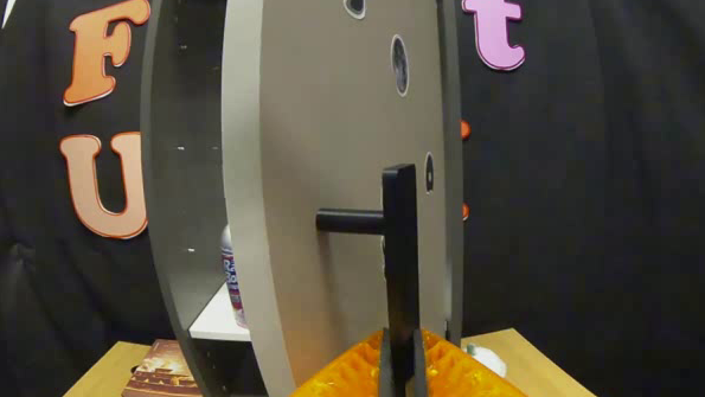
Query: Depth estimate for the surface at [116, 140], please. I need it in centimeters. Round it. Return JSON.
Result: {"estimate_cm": 70}
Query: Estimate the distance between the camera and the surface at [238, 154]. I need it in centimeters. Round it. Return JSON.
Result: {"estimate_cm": 9}
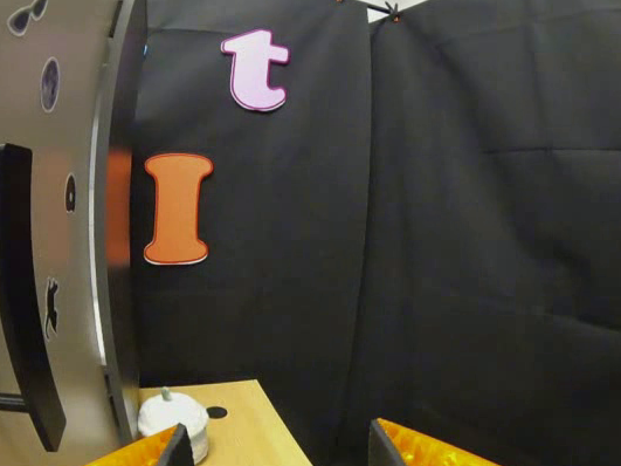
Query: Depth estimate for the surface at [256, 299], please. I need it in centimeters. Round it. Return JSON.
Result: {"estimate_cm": 96}
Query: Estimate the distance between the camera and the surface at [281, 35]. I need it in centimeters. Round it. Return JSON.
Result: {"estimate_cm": 93}
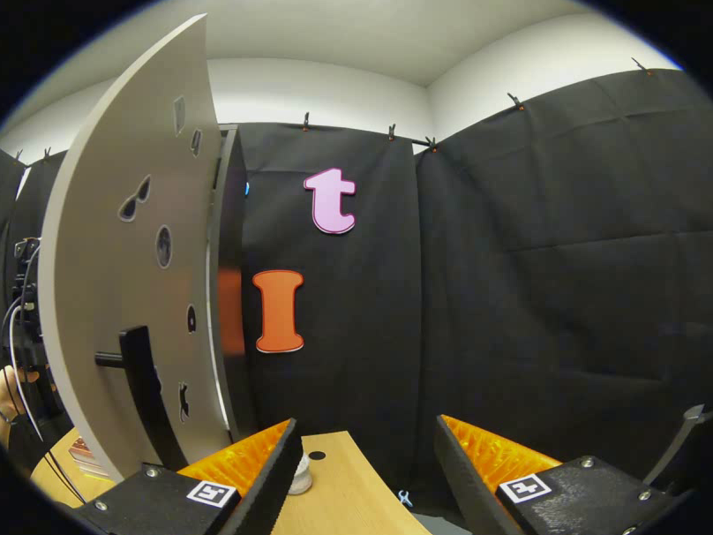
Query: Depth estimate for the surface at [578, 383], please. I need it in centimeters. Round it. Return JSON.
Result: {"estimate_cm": 46}
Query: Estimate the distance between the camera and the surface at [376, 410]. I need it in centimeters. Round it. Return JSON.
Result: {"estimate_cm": 95}
